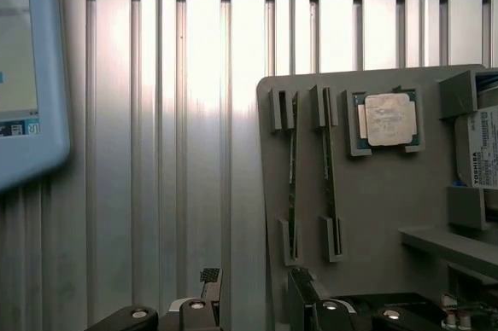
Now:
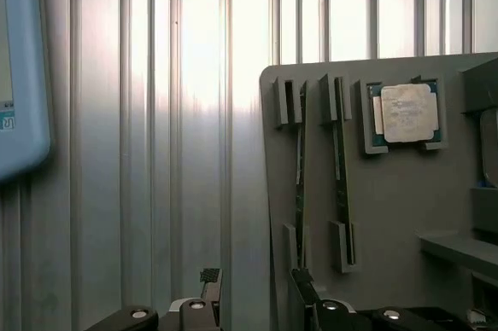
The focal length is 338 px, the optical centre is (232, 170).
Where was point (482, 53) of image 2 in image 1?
[455, 65]
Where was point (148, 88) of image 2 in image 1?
[156, 96]
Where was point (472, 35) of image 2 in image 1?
[448, 47]
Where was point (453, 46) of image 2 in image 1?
[431, 58]
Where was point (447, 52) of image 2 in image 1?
[426, 63]
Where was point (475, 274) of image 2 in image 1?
[450, 264]
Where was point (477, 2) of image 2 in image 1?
[453, 19]
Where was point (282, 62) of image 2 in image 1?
[276, 73]
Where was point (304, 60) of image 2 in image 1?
[296, 71]
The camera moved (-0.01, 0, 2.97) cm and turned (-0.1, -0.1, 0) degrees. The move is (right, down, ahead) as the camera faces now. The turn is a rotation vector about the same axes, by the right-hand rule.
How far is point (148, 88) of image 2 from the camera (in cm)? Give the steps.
Same point in image 1: (156, 96)
Lens distortion: small
Without the rotation = (156, 96) rotated by (0.1, 0.1, 0) degrees = (157, 95)
Parallax in x = 157 - 148 = 9 px, too small to triangulate
Depth ≈ 26.8 cm
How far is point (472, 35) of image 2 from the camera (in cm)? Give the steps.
Same point in image 1: (448, 47)
Lens distortion: small
Without the rotation = (448, 47) rotated by (0.1, 0.1, 0) degrees = (449, 46)
Parallax in x = 449 - 472 = -23 px
Pixels from centre = 449 - 232 = 217 px
Depth = (focal length * move right - pixels from centre * move ahead) / parallax = (338 * (-0.01) - 217 * 2.97) / (-23) = (-3.38 - 644.49) / (-23) = -647.87 / (-23) = 28.2 cm
